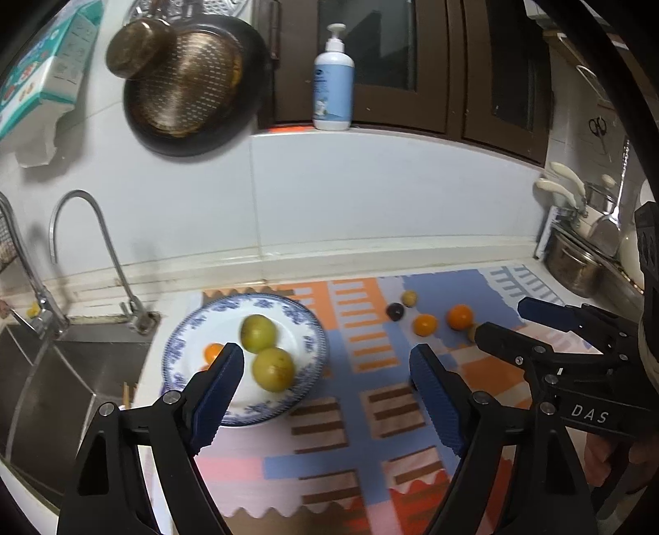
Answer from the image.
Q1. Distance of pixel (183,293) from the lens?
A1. ~0.408 m.

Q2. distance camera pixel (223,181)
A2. ~0.344 m.

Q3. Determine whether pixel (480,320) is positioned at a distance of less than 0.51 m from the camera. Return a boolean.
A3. True

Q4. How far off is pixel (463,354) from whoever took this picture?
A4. ~0.304 m.

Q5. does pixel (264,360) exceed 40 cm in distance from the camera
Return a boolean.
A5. False

